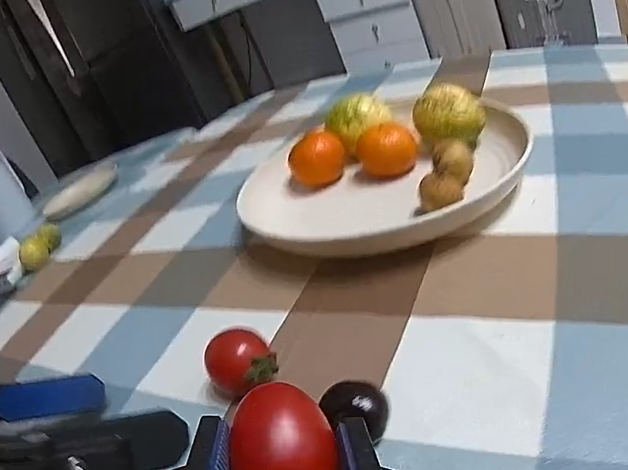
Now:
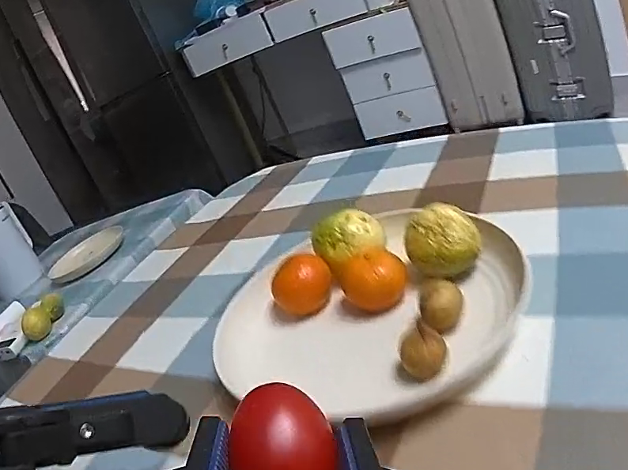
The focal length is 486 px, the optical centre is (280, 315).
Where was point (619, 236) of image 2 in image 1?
[608, 123]
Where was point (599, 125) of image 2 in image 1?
[586, 50]
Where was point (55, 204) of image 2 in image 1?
[40, 161]
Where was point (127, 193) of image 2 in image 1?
[113, 147]
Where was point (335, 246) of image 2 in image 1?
[348, 125]
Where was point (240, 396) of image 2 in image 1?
[270, 236]
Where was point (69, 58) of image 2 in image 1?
[54, 16]
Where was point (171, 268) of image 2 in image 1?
[177, 175]
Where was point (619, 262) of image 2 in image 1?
[610, 140]
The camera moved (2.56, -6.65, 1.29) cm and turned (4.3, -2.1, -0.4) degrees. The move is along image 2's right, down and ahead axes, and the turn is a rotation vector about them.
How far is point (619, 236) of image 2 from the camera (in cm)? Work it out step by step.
Same point in image 1: (608, 123)
Lens distortion: too large to triangulate
Depth: about 26.4 cm
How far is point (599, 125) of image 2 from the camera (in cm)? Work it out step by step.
Same point in image 1: (586, 50)
Lens distortion: too large to triangulate
Depth: about 40.3 cm
